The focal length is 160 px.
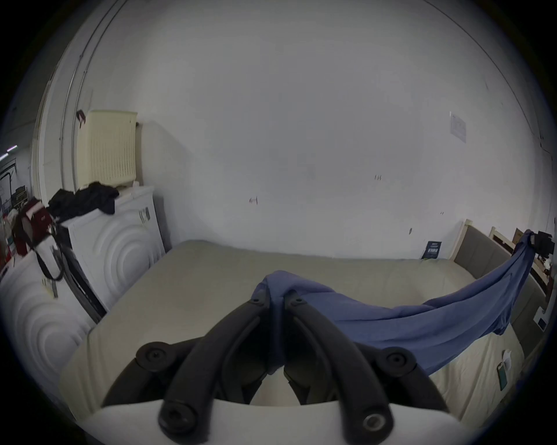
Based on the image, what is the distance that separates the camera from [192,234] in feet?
3.146

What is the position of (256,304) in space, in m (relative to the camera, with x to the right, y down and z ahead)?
(-0.014, 0.048, 0.090)

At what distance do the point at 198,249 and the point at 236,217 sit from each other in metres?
0.274

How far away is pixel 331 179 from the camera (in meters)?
0.767

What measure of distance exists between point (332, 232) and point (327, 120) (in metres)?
0.582

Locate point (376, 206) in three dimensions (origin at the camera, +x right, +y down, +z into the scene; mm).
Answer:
(530, -94, 792)

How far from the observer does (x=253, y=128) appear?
70.6 centimetres

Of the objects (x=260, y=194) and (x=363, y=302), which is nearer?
(x=363, y=302)

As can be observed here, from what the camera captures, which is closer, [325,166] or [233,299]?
[233,299]

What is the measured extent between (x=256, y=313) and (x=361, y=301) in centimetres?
64.3

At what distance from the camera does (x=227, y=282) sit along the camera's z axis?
0.627 metres

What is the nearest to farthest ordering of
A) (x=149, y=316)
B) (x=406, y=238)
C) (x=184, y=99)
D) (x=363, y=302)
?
1. (x=149, y=316)
2. (x=363, y=302)
3. (x=184, y=99)
4. (x=406, y=238)

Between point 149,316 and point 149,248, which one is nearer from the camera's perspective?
point 149,316

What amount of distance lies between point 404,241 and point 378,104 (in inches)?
32.36

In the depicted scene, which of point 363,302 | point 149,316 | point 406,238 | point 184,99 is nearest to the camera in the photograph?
point 149,316

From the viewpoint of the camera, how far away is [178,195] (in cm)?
87.1

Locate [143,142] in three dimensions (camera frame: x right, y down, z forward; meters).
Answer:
(-0.885, -0.526, 0.749)

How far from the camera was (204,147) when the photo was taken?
0.756 m

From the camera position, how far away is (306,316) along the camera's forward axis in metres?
0.076

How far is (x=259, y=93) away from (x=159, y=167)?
72.1cm

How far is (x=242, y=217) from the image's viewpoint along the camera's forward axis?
0.882 m

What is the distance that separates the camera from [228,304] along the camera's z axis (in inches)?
20.64

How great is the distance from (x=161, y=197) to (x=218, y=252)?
0.554 metres
